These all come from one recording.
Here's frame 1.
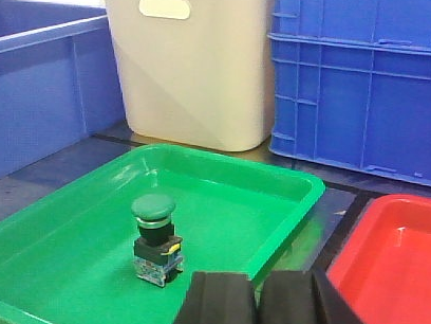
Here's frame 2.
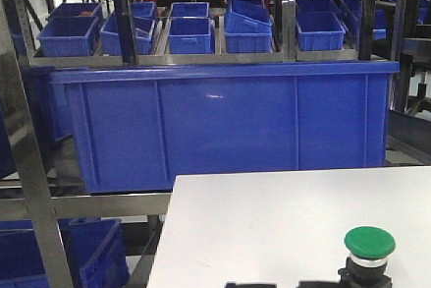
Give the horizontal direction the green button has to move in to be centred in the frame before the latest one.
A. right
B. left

A

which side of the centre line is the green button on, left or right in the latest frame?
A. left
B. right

B

